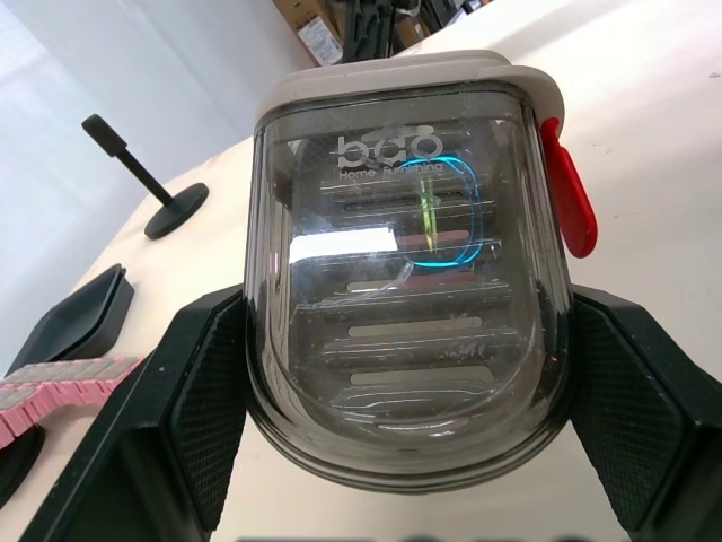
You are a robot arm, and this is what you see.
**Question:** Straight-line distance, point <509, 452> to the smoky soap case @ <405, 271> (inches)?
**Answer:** 1.5 inches

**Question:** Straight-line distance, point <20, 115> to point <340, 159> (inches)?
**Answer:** 33.8 inches

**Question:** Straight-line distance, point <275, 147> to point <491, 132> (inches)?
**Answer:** 1.9 inches

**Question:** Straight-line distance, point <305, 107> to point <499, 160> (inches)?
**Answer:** 1.7 inches

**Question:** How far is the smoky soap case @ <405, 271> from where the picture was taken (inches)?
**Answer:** 3.5 inches

